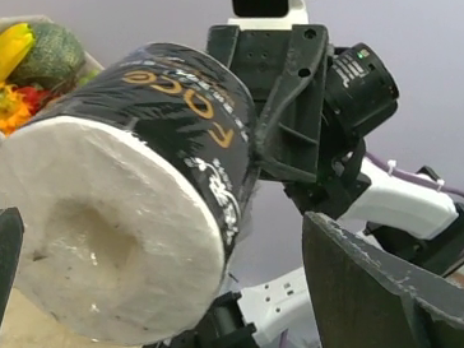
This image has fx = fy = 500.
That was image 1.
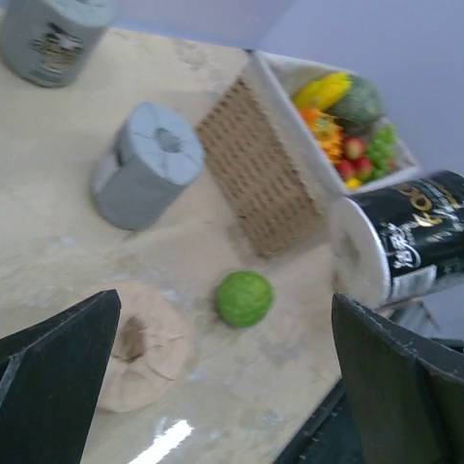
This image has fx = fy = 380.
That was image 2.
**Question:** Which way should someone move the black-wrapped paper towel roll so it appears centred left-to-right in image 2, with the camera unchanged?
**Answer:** left

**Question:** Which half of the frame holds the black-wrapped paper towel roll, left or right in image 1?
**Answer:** left

